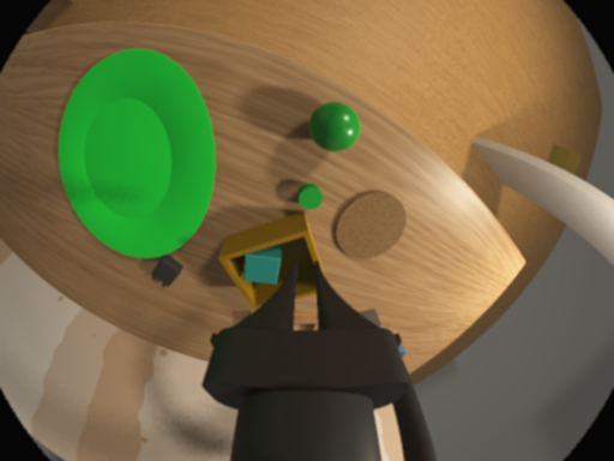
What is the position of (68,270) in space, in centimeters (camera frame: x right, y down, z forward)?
(-49.5, 8.4, 23.9)

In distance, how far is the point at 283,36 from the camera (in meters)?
0.66

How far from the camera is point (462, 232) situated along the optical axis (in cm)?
28.9

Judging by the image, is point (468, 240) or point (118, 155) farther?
point (468, 240)

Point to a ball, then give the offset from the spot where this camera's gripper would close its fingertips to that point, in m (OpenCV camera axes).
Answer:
[333, 126], offset (0.022, -0.105, 0.000)

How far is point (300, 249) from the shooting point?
262 millimetres

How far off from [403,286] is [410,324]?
15.4 centimetres

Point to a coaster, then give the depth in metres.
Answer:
(371, 225), 0.255 metres

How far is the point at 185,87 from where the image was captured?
0.14m

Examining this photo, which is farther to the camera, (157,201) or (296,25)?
(296,25)

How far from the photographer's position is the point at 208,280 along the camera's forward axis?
0.28 meters

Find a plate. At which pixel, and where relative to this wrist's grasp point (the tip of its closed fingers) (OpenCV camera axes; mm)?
(138,153), offset (-185, -109, 20)

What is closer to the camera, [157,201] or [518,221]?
[157,201]

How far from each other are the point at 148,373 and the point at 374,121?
2.410 ft

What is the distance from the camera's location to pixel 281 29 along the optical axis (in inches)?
25.14

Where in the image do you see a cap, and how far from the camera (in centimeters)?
(309, 196), 21.6 centimeters

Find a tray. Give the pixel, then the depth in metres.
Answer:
[289,252], 0.263 metres

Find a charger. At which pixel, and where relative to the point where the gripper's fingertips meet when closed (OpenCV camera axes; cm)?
(167, 270), offset (-18.7, 3.0, 8.8)

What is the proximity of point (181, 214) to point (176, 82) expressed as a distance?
141 millimetres

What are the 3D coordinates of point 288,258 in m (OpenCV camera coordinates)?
(-0.023, 0.036, 0.268)

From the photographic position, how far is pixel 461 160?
1039 mm

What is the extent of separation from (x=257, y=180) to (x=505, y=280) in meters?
0.67

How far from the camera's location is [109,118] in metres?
0.14
